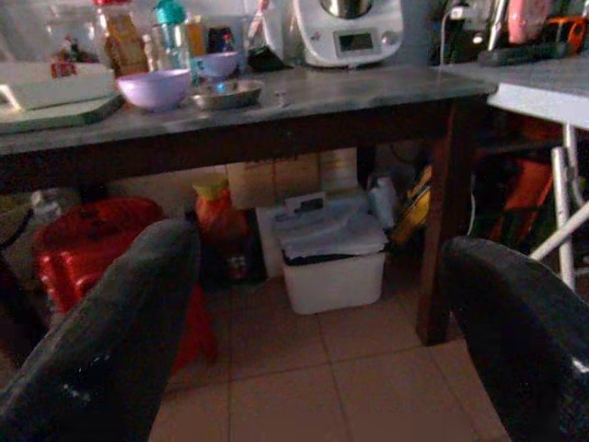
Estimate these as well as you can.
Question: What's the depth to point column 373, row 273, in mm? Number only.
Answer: 1190

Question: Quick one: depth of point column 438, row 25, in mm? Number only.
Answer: 1164

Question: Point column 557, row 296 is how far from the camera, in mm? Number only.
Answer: 70

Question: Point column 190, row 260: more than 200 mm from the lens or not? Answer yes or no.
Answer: no

